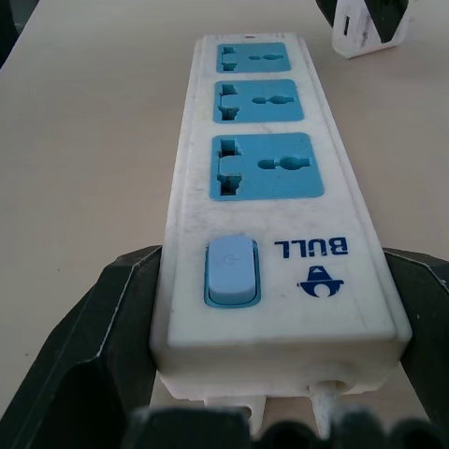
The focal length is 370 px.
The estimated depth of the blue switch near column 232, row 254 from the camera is 83 millimetres.
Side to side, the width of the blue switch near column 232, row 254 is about 11 millimetres.
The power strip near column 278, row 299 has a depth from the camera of 78 millimetres.
